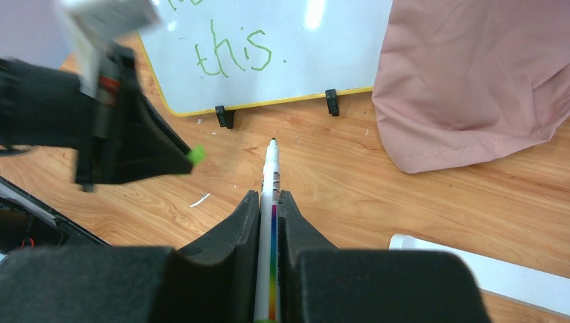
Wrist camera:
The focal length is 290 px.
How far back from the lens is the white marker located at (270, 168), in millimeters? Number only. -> 165
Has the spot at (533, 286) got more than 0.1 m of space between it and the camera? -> yes
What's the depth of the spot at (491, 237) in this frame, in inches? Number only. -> 11.0
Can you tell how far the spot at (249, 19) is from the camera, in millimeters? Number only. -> 350
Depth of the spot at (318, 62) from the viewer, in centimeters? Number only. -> 35.4
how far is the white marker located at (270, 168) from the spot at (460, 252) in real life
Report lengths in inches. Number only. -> 8.5
